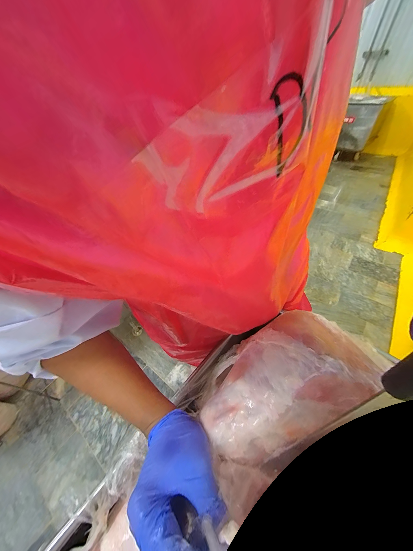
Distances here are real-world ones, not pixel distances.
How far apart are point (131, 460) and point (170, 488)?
24.6 cm

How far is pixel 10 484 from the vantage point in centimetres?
81.9

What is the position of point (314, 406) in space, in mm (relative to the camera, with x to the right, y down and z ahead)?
(114, 137, 194)

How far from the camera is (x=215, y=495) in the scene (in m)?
0.170

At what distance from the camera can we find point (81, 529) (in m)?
0.319

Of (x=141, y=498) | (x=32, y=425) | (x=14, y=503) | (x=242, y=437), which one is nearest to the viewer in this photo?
(x=141, y=498)

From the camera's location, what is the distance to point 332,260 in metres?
1.655

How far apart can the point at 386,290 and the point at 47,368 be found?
193.7 centimetres

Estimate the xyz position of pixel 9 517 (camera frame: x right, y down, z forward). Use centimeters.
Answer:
(-78.6, 97.2, 75.6)

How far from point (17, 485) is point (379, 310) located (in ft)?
7.148

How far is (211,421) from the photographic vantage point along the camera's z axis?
221mm

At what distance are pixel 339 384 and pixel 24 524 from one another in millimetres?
1326

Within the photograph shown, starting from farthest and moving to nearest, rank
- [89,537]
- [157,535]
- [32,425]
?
[32,425], [89,537], [157,535]

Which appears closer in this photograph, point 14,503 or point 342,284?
point 14,503

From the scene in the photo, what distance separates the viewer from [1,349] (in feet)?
0.604

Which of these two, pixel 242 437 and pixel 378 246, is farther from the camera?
pixel 378 246

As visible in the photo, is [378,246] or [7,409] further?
[378,246]

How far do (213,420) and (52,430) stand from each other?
4.004 feet

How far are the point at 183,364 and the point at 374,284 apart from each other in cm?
154.6

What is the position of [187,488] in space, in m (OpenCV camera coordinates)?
(-0.016, 0.194, 0.170)

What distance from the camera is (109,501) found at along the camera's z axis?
314 mm

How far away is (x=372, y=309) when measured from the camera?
1307 mm

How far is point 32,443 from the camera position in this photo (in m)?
0.899
